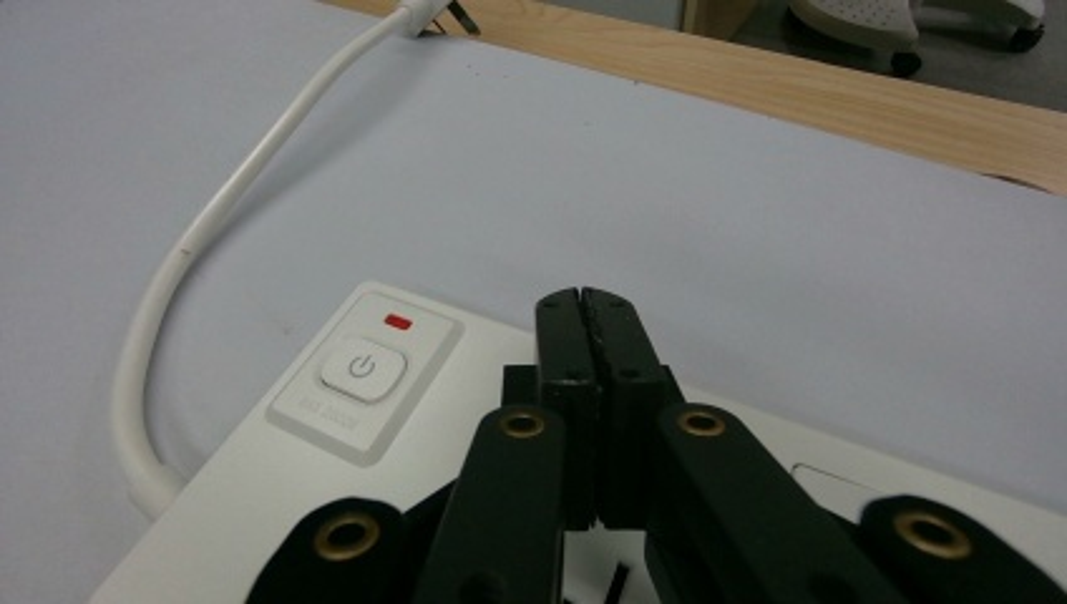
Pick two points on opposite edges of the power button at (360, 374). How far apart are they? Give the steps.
Physical size ≈ 1.3 cm
Opposite edges: (352, 396), (373, 343)
Size in the image = √((373 − 352)² + (396 − 343)²) = 57 px
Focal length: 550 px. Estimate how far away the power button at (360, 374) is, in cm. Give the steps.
Distance from the camera = focal length × physical size ÷ size in the image = 550 × 1.3 ÷ 57 = 12.5 cm
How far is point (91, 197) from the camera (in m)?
0.209
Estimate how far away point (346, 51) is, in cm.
22.2
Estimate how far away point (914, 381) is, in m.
0.137
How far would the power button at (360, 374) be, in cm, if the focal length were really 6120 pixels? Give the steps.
Distance from the camera = focal length × physical size ÷ size in the image = 6120 × 1.3 ÷ 57 = 139.6 cm
